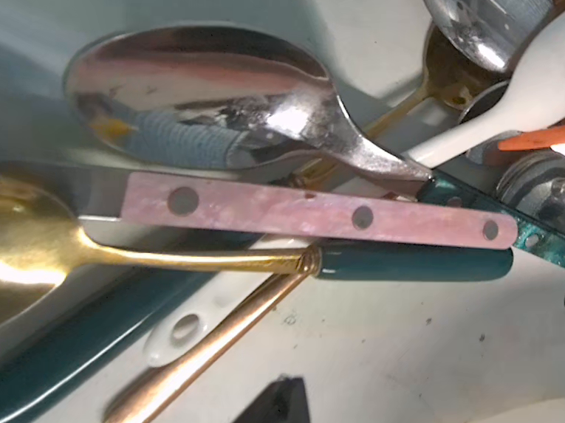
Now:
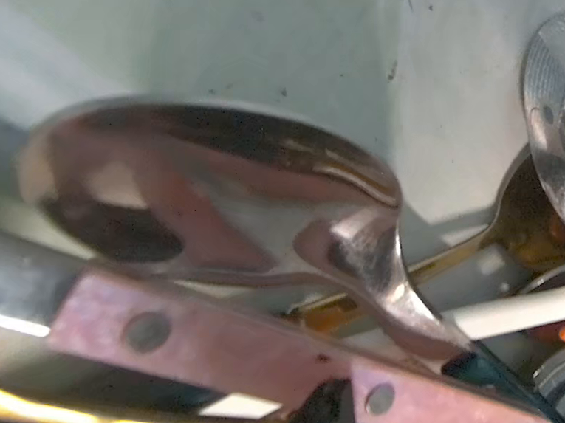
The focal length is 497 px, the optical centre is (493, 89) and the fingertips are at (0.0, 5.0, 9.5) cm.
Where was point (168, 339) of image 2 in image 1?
[202, 205]
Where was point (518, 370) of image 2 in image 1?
[483, 189]
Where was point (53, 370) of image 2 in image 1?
[139, 233]
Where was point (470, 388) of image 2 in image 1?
[438, 202]
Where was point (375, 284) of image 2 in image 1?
[342, 145]
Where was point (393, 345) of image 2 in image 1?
[372, 186]
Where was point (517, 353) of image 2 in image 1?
[483, 181]
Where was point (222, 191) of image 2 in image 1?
[202, 85]
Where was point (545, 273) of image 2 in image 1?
[469, 106]
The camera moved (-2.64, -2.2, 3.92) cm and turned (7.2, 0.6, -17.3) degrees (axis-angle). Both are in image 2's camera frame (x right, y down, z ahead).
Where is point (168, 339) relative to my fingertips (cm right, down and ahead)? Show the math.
Same point in image 1: (202, 205)
Lens distortion: small
With the camera's turn undone = (202, 205) rotated by (-7.2, -0.6, 17.3) degrees = (156, 176)
Disparity in y = 176 - 339 = -163 px
Pixels from centre = 176 - 89 = 87 px
Depth = (focal length · move down - pixels from centre · move ahead) / disparity = (497 · (-2.2) - 87 · 3.92) / (-163) = (-1093.4 - 341.04) / (-163) = -1434.44 / (-163) = 8.8 cm
Right of the camera ≈ -5.7 cm
Down from the camera ≈ 4.1 cm
Offset = (right, down, depth) - fingertips = (-5.7, 4.1, 8.8) - (0.0, 5.0, 9.5) = (-5.7, -0.9, -0.7) cm
If I closed now, would that point be between the fingertips? no
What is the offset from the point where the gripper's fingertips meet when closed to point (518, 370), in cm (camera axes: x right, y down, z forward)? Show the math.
Same point in image 1: (483, 189)
Lens distortion: small, but non-square pixels can throw off triangulation
Estimated depth ≈ 14.0 cm
Right of the camera ≈ 0.7 cm
Down from the camera ≈ 7.4 cm
Offset = (right, down, depth) - fingertips = (0.7, 7.4, 14.0) - (0.0, 5.0, 9.5) = (0.7, 2.4, 4.5) cm
If I closed now, would that point be between the fingertips? no
